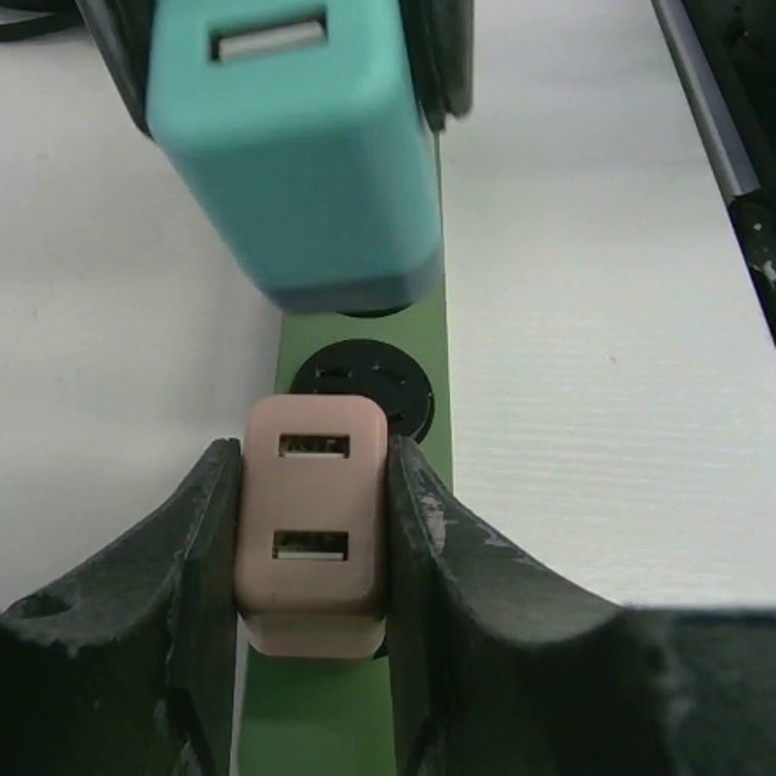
Q1. What's the distance between the gripper's fingertips and the teal plug?
A1. Roughly 89 mm

Q2. What's the straight-line gap from fingertip to the green power strip?
A2. Roughly 50 mm

